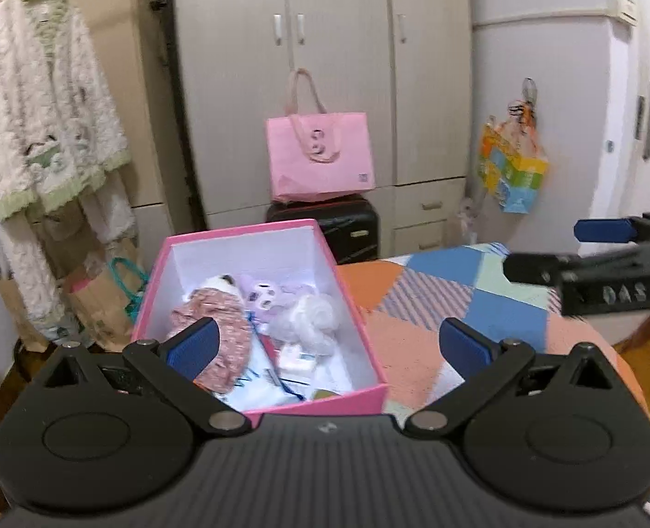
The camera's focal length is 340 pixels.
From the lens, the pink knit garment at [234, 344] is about 12.4 inches away.
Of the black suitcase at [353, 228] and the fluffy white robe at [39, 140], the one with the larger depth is the black suitcase.
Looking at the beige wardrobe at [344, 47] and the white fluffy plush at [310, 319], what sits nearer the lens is the white fluffy plush.
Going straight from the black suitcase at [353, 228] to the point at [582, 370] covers 38.5 inches.
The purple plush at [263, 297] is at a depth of 17.1 inches.
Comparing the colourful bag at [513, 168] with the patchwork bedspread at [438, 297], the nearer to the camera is the patchwork bedspread.
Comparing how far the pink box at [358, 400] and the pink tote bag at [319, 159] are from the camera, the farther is the pink tote bag.
